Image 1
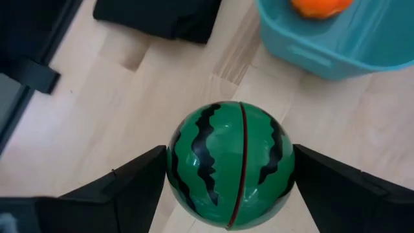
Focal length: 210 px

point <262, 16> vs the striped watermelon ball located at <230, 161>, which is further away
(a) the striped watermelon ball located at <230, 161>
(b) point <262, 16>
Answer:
(b)
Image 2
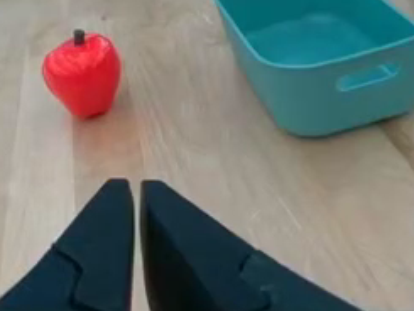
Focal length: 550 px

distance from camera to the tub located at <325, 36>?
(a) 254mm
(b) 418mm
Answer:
(b)
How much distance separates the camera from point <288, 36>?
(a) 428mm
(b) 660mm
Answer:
(a)
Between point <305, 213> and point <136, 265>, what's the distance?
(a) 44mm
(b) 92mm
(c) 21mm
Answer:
(b)
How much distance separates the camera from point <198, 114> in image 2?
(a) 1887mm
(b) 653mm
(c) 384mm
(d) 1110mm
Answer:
(c)
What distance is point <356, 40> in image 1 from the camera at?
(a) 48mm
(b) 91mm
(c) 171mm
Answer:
(c)
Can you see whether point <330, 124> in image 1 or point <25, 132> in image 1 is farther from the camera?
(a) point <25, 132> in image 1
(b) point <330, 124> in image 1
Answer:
(a)
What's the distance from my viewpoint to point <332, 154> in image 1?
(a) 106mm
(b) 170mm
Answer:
(b)
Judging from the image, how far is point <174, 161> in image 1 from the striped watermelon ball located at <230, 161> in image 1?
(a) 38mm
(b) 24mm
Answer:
(b)
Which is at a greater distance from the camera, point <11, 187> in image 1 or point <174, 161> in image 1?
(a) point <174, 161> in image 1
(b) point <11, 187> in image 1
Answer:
(b)
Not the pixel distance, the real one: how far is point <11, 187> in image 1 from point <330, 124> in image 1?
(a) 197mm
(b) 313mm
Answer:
(b)
